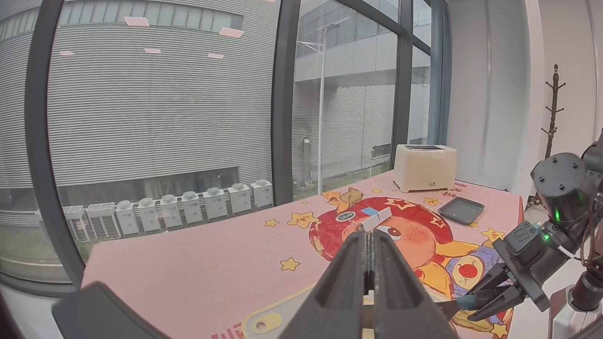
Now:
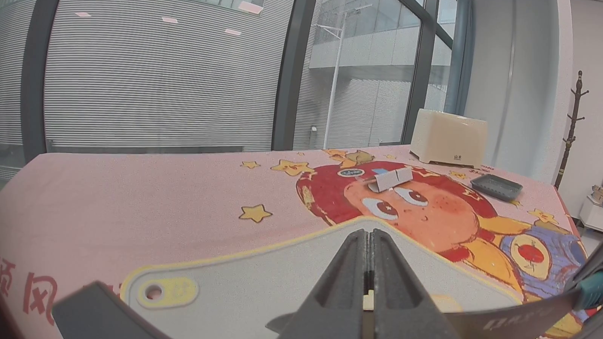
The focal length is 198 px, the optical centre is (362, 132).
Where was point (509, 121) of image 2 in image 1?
[491, 117]
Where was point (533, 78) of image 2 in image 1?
[511, 74]
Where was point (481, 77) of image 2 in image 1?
[461, 78]
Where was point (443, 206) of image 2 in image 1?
[411, 238]
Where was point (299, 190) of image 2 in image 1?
[312, 241]
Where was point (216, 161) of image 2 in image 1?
[246, 224]
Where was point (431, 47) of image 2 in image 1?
[410, 56]
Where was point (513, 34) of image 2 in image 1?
[489, 33]
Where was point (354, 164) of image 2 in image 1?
[347, 206]
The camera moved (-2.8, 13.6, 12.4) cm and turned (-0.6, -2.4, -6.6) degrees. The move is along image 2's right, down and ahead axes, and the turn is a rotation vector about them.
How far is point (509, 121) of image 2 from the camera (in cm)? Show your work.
Same point in image 1: (491, 117)
Lens distortion: too large to triangulate
Depth ≈ 225.2 cm
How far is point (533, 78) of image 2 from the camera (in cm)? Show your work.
Same point in image 1: (511, 74)
Lens distortion: too large to triangulate
Depth ≈ 200.7 cm
